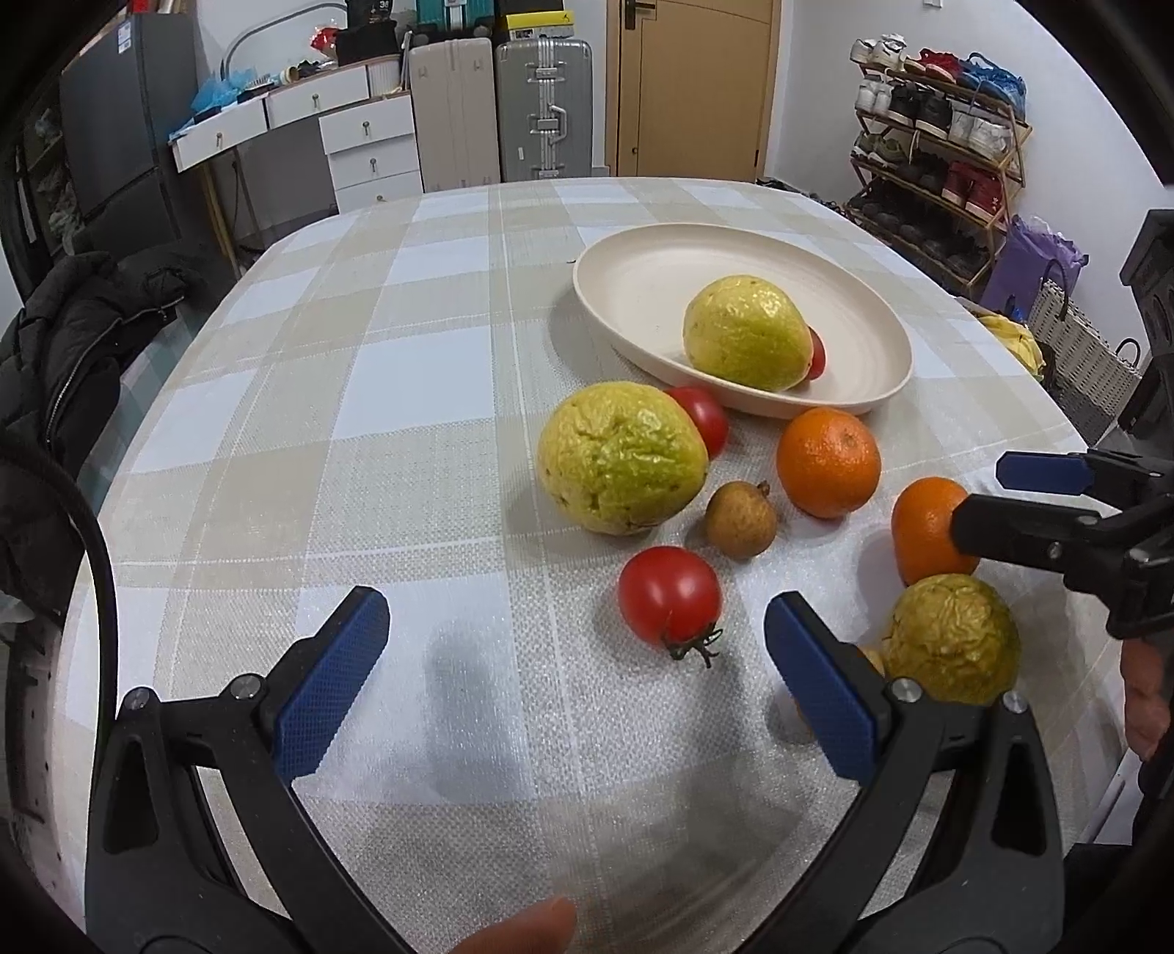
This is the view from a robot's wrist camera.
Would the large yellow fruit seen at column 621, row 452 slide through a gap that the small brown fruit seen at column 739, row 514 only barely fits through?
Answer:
no
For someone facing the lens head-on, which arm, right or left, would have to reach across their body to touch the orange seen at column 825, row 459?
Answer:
right
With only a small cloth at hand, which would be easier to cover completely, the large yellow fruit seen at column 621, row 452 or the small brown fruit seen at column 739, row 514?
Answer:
the small brown fruit
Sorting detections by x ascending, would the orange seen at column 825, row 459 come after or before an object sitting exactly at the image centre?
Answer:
after
